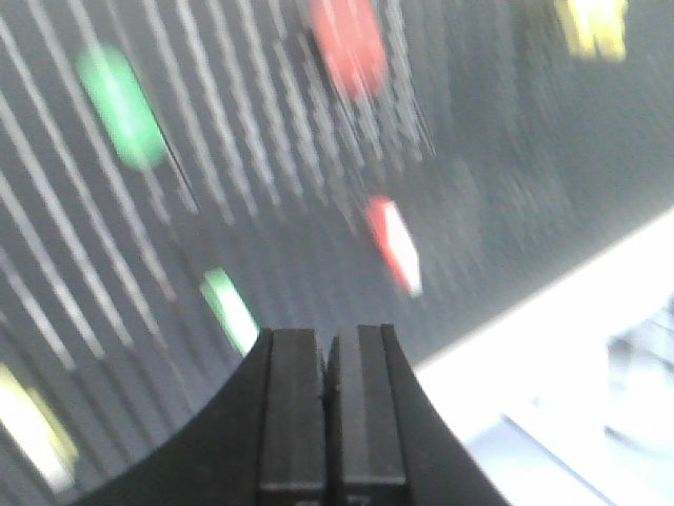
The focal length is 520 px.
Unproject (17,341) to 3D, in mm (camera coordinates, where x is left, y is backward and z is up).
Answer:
(171, -291, -61)

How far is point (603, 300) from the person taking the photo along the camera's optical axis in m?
0.49

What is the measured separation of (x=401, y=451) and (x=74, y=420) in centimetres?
31.4

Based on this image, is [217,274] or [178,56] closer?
[178,56]

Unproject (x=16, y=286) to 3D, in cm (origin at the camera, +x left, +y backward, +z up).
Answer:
(16.6, -28.1, -3.0)

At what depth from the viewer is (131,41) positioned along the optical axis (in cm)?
26.8

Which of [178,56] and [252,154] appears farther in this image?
[252,154]

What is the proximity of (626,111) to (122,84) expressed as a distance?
0.47m

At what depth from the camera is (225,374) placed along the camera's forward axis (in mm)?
369

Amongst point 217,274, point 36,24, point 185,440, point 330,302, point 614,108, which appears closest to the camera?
point 185,440

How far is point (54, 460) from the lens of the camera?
0.33m

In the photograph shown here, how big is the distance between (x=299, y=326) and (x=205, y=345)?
0.237 feet

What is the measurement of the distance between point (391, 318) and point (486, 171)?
0.15 metres

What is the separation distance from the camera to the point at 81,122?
0.27 m

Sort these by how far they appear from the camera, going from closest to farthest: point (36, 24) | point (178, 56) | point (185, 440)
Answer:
point (185, 440)
point (36, 24)
point (178, 56)

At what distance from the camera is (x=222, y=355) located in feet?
1.19

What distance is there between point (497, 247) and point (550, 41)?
179 mm

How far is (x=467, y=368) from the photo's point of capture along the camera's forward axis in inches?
18.51

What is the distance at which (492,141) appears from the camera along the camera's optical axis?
0.43 metres

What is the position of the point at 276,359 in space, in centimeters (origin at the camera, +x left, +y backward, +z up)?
(0.9, -9.6, -2.4)

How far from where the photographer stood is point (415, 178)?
15.63 inches

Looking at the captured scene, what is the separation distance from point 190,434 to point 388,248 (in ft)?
1.06

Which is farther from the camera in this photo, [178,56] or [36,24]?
[178,56]
